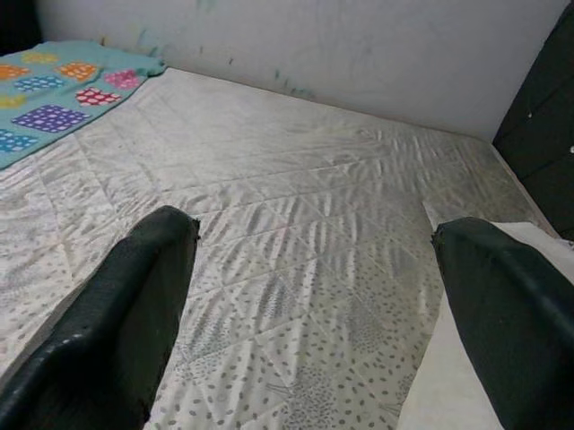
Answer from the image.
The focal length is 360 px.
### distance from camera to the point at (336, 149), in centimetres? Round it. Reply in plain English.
Maybe 108 centimeters.

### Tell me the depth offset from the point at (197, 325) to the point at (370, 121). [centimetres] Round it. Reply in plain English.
Depth difference is 78 centimeters.

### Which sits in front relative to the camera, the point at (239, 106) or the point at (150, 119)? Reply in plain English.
The point at (150, 119), by the look of it.

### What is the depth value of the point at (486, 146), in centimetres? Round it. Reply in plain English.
129 centimeters.

